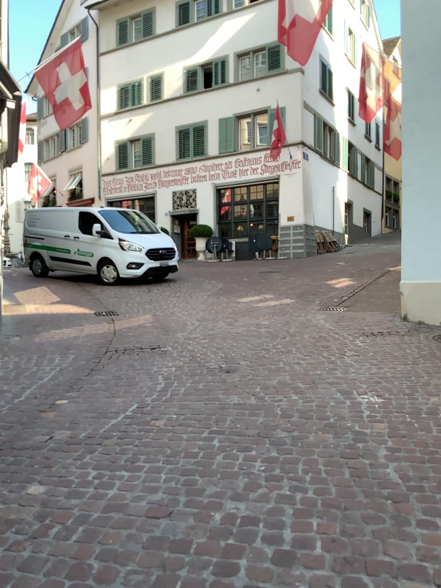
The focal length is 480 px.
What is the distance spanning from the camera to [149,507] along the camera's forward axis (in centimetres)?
227

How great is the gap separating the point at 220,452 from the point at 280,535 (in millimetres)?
810

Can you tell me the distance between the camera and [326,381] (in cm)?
392

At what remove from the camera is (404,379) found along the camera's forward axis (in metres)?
3.88

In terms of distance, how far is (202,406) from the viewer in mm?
3516

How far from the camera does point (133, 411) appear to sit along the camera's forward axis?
11.5ft

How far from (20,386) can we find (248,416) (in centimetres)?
208

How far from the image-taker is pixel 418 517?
208 centimetres

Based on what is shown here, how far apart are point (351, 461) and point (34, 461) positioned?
181 cm

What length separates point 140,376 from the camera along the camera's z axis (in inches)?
169

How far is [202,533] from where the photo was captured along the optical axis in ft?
6.74

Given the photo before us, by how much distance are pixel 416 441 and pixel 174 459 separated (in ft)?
4.57

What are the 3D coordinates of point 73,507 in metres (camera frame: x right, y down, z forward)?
(-0.71, 1.03, 2.31)

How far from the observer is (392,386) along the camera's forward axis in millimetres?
3734

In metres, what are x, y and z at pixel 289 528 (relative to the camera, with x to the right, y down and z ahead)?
(0.29, 1.00, 2.05)

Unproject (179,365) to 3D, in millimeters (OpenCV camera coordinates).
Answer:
(-401, 692, 4594)
